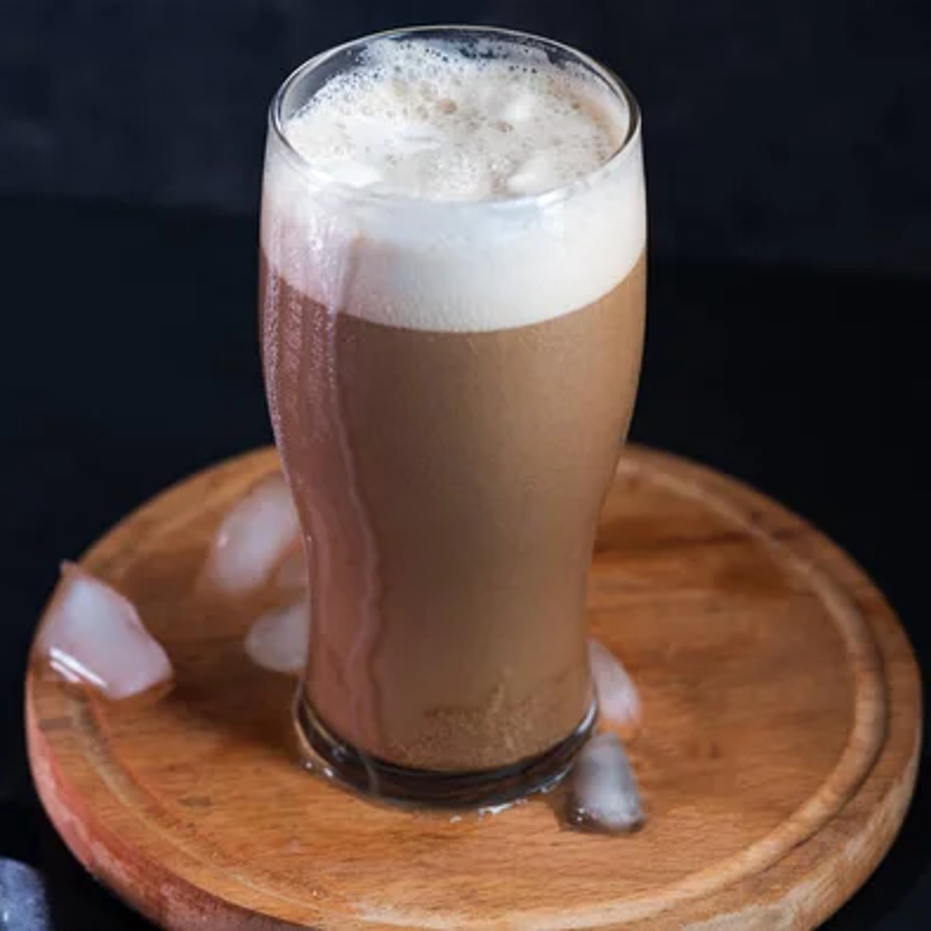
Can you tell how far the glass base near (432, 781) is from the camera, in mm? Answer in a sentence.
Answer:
The depth of the glass base near (432, 781) is 800 mm.
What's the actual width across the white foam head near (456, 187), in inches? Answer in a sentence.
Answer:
Side to side, the width of the white foam head near (456, 187) is about 3.0 in.
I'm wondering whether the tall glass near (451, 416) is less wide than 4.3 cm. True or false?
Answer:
false
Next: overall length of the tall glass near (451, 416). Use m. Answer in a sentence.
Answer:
The longest visible dimension of the tall glass near (451, 416) is 0.163 m.
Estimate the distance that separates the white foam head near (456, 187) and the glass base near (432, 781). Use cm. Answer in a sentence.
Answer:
The estimated distance from the glass base near (432, 781) to the white foam head near (456, 187) is 14.2 cm.
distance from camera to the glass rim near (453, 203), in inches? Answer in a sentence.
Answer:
The distance from the camera to the glass rim near (453, 203) is 28.6 in.
